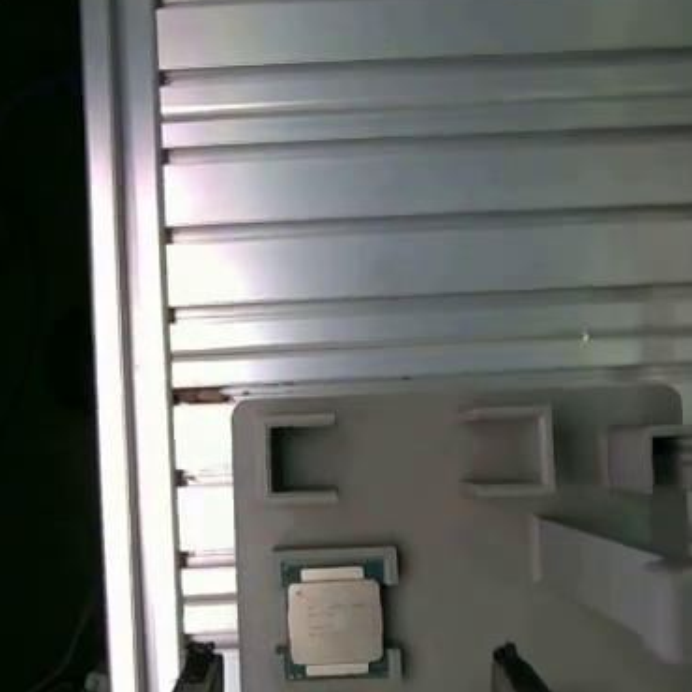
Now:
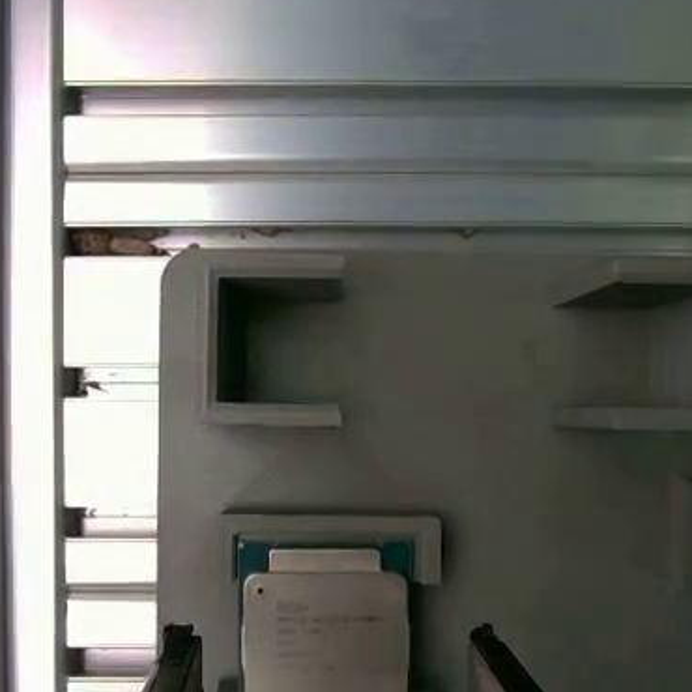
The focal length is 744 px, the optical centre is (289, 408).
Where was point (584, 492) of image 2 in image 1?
[479, 528]
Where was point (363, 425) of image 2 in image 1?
[350, 496]
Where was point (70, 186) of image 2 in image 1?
[174, 365]
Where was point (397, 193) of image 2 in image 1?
[363, 360]
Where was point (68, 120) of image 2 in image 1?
[171, 327]
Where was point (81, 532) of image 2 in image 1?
[189, 565]
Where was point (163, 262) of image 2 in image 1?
[231, 407]
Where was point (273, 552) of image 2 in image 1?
[304, 571]
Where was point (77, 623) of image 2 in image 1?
[190, 620]
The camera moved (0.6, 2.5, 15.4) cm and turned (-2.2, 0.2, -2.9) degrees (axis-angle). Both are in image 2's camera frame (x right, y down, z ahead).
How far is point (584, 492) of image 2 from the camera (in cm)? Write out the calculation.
In image 1: (479, 528)
Lens distortion: small
Without the rotation = (479, 528) rotated by (2.2, -0.2, 2.9) degrees = (470, 508)
Disparity in x = 470 − 584 = -114 px
Pixels from centre = 470 − 289 = 181 px
Depth = (focal length × move right − pixels from centre × move ahead) / disparity = (744 × 0.6 − 181 × 15.4) / (-114) = (446.4 − 2787.4) / (-114) = -2341 / (-114) = 20.5 cm
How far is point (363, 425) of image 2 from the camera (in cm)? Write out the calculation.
In image 1: (350, 496)
Lens distortion: small
Without the rotation = (350, 496) rotated by (2.2, -0.2, 2.9) degrees = (343, 470)
Disparity in y = 470 − 425 = 45 px
Pixels from centre = 470 − 408 = 62 px
Depth = (focal length × move down − pixels from centre × move ahead) / disparity = (744 × 2.5 − 62 × 15.4) / 45 = (1860 − 954.8) / 45 = 905.2 / 45 = 20.1 cm
